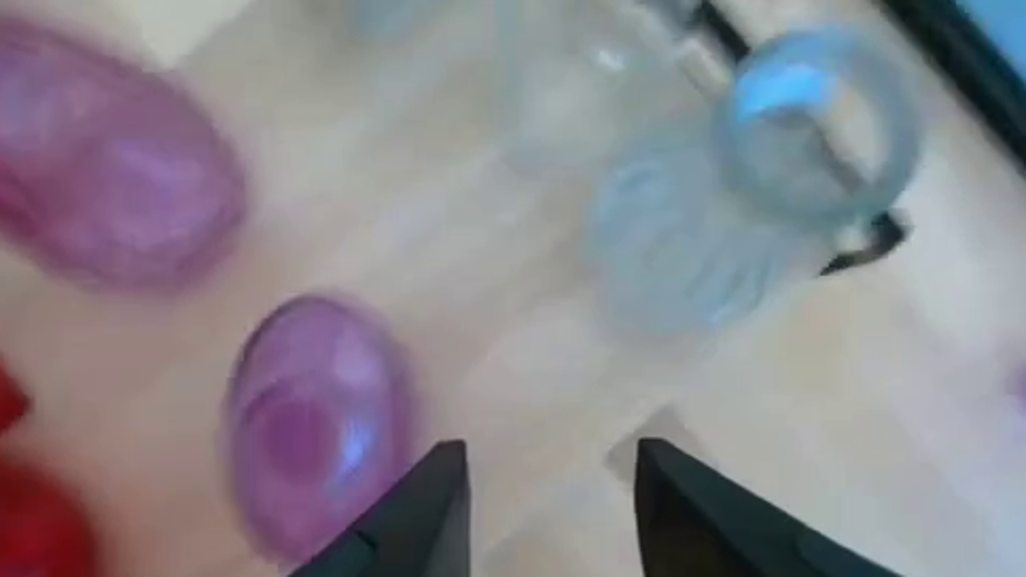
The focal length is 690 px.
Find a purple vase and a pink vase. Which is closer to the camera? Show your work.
Purple vase: pixel (323, 393), depth ≈ 22.7 cm
Pink vase: pixel (87, 158), depth ≈ 17.4 cm
Comparison: 17.4 < 22.7
Closer: pink vase
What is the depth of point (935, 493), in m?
0.390
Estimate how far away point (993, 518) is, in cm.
39.1
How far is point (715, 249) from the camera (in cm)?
24.3
